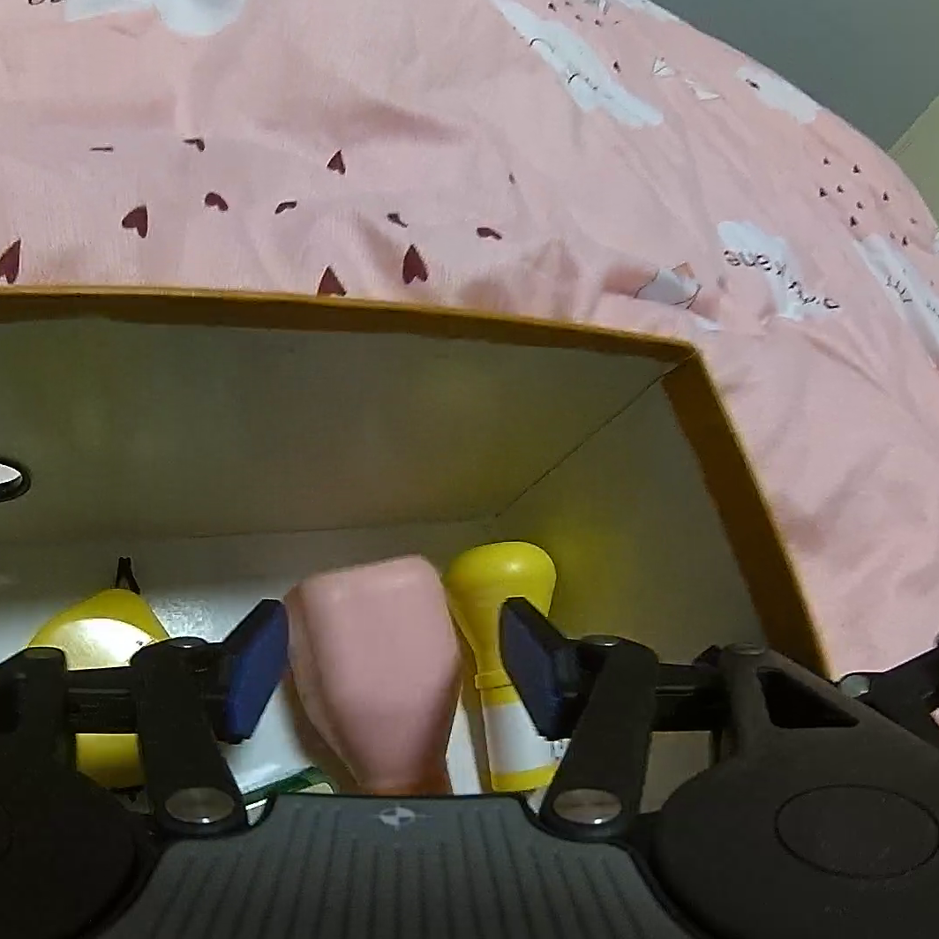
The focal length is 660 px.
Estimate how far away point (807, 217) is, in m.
0.574
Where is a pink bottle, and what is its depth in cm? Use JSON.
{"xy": [381, 661], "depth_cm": 16.6}
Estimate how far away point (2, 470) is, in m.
0.135
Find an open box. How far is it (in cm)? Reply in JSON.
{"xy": [251, 312], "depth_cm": 11.3}
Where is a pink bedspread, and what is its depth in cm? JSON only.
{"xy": [394, 89], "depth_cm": 32.3}
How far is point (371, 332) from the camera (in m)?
0.127
